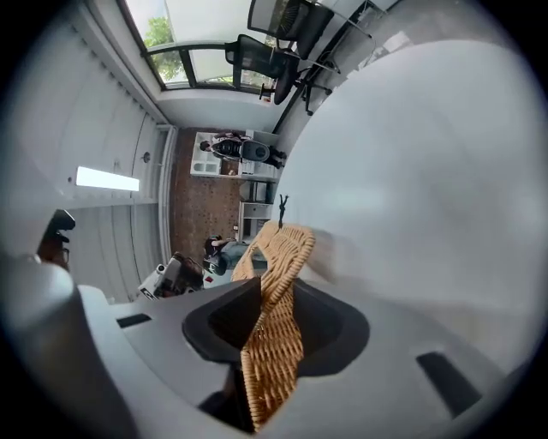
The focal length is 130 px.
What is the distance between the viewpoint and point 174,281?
219 millimetres

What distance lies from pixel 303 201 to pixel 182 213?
350.9 cm

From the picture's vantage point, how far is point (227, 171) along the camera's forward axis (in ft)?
9.549

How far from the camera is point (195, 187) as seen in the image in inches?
111.02

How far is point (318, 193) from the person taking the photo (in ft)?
0.511

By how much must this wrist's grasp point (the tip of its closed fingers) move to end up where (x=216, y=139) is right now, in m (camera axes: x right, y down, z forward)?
(-0.918, -1.228, 1.614)

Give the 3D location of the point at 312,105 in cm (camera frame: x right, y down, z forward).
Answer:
(45.3, -139.9, 131.2)

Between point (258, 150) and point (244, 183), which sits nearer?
point (258, 150)

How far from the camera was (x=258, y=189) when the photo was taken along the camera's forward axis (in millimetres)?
3103

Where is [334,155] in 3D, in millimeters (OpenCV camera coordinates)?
(63, -65, 127)

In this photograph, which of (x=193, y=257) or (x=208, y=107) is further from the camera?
(x=193, y=257)

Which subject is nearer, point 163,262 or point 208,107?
point 208,107

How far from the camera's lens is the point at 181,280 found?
245 mm

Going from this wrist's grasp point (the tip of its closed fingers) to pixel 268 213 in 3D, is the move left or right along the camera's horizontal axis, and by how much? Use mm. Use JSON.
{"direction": "left", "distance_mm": 172}

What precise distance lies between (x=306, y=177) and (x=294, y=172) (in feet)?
0.138

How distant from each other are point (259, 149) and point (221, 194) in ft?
5.403

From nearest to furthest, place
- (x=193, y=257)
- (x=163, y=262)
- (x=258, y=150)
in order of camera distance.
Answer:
(x=258, y=150) → (x=163, y=262) → (x=193, y=257)

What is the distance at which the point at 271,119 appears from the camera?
7.937 feet

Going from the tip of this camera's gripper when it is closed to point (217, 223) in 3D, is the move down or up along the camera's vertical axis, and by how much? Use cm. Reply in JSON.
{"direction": "down", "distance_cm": 14.1}

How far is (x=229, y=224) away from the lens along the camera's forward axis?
3.147 metres

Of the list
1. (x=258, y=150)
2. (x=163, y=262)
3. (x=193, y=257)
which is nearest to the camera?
(x=258, y=150)

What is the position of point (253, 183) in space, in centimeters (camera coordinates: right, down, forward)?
(-56.2, -76.6, 304.7)

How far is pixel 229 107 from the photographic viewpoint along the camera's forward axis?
6.651 feet

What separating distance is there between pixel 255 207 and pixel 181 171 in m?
2.083

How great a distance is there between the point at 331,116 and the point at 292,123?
7.629ft

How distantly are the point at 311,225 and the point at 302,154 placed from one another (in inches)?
4.42

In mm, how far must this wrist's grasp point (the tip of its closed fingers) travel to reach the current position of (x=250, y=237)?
3049
